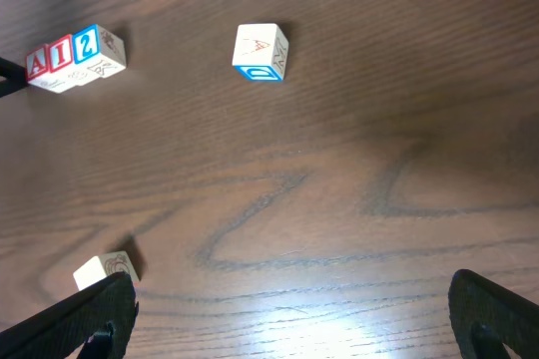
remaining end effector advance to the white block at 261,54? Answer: 16.7 cm.
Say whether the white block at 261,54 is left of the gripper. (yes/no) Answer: Yes.
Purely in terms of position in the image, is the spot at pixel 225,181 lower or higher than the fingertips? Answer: Higher.
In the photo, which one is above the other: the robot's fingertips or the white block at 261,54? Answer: The white block at 261,54.
